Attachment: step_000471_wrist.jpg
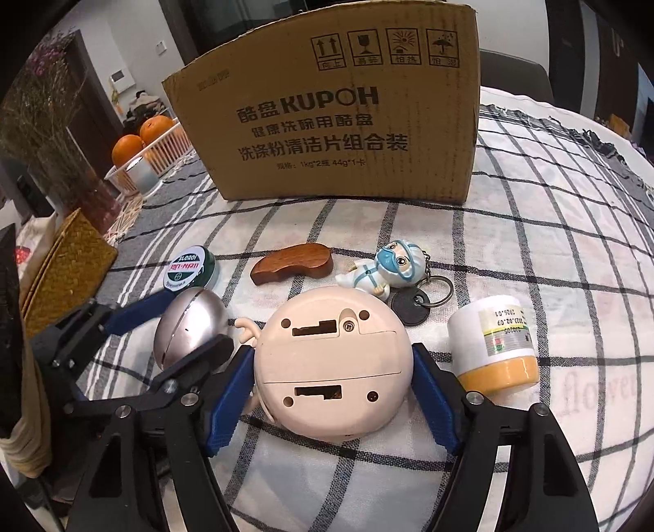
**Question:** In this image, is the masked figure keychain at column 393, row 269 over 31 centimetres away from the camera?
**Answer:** no

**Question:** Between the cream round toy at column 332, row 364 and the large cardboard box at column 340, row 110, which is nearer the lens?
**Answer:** the cream round toy

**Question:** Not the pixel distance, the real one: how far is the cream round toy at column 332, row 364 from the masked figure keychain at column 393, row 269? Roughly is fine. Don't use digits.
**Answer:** six centimetres

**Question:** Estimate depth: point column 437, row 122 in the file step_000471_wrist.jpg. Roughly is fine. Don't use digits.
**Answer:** twelve centimetres

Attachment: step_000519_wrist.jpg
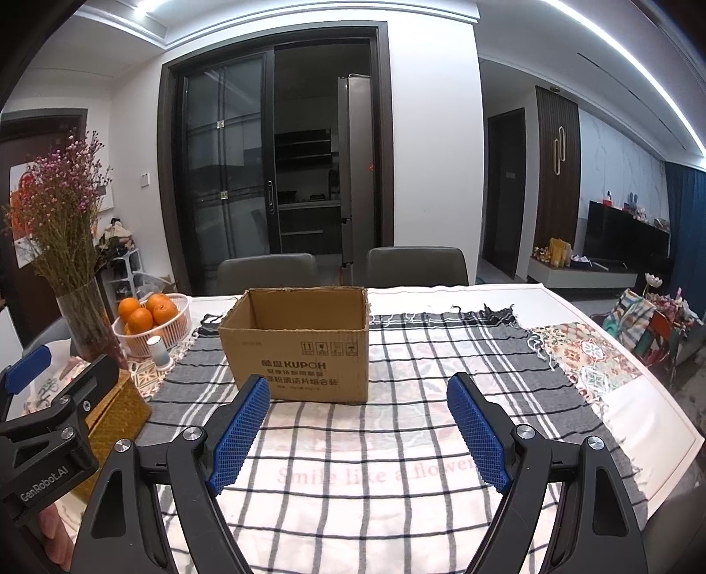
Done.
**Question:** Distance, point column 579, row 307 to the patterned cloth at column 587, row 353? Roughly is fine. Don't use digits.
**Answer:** two hundred thirty-four centimetres

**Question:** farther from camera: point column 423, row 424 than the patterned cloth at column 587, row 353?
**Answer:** no

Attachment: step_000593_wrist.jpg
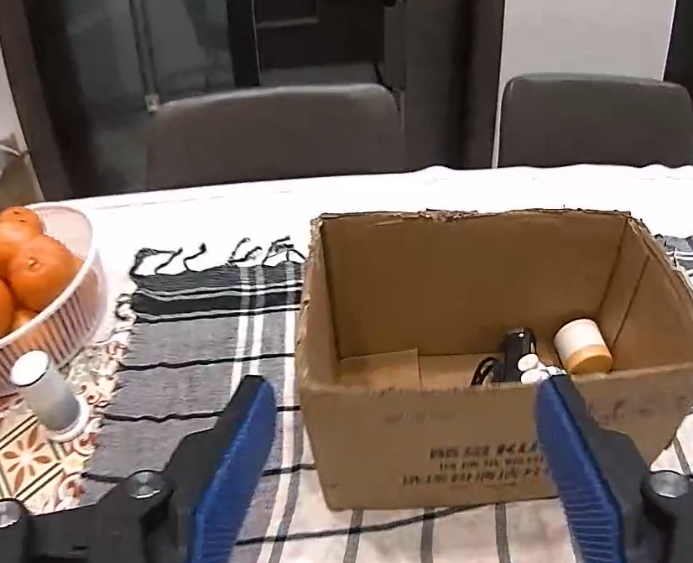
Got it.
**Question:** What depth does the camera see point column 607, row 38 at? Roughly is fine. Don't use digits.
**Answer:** one hundred thirty-one centimetres

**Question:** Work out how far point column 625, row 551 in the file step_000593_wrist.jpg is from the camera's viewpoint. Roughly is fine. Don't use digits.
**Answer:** seven centimetres

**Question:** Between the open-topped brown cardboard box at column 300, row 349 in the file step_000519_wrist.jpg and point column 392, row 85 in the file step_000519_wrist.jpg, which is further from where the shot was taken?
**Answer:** point column 392, row 85 in the file step_000519_wrist.jpg

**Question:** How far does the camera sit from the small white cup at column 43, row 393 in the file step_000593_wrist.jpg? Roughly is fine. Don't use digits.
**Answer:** thirty-six centimetres

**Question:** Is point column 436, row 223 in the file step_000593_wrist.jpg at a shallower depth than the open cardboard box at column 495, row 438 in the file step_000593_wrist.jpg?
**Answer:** no

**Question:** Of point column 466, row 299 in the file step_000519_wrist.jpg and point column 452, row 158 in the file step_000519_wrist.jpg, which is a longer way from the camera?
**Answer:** point column 452, row 158 in the file step_000519_wrist.jpg

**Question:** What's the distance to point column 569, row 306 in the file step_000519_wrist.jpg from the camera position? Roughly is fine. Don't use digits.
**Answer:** seventy-two centimetres

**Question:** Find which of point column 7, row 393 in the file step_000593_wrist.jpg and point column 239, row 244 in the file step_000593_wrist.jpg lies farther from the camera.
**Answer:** point column 239, row 244 in the file step_000593_wrist.jpg

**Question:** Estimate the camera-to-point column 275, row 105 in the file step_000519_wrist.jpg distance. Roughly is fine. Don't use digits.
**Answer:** two hundred eighty-two centimetres

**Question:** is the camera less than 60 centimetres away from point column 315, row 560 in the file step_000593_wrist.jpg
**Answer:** yes

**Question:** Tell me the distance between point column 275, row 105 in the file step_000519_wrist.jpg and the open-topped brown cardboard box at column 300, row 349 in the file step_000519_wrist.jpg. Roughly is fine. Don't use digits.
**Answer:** three hundred eighty centimetres

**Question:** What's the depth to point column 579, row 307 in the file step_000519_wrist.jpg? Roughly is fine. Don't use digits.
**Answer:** two hundred ten centimetres

